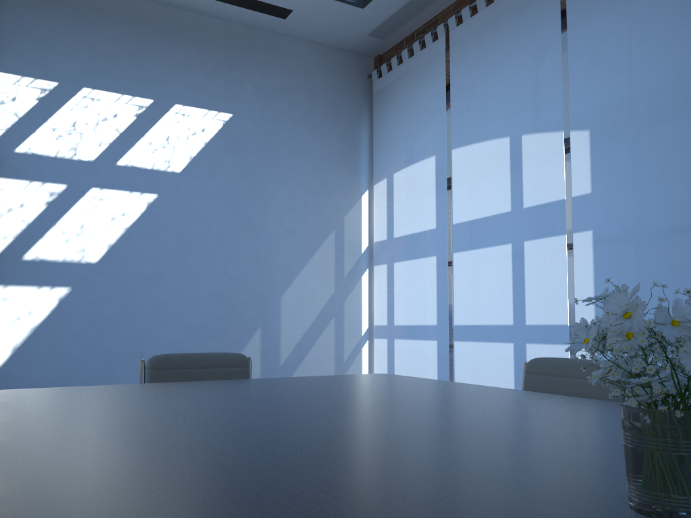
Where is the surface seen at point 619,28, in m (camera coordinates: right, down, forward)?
(1.74, -1.62, 3.81)

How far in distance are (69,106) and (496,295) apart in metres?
3.85

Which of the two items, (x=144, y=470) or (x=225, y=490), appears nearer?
(x=225, y=490)

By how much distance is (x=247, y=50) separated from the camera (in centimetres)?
584

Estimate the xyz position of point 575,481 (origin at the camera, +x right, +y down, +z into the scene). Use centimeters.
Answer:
(36, 31, 94)

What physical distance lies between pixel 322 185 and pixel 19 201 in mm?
2753

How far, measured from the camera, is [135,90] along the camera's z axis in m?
5.29

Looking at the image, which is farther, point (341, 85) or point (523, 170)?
point (341, 85)

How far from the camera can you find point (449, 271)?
6.07 meters

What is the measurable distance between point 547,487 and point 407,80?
18.0 feet

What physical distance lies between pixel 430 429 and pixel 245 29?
17.6ft

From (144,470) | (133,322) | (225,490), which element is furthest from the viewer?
(133,322)

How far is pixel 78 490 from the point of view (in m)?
0.89

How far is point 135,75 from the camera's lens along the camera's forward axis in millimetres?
5296

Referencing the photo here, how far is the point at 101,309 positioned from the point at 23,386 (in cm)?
83

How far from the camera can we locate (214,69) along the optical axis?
18.6 feet

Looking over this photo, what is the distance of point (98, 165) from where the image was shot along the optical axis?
16.7 feet

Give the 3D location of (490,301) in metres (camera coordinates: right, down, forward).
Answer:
(1.15, 0.14, 4.74)

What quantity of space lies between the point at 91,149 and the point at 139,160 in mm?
394

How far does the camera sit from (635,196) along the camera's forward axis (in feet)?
12.0

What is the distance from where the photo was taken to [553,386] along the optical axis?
8.15ft

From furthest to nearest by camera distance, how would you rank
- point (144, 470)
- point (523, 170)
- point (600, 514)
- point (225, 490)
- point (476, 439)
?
point (523, 170) > point (476, 439) > point (144, 470) > point (225, 490) > point (600, 514)

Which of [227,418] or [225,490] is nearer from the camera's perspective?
[225,490]
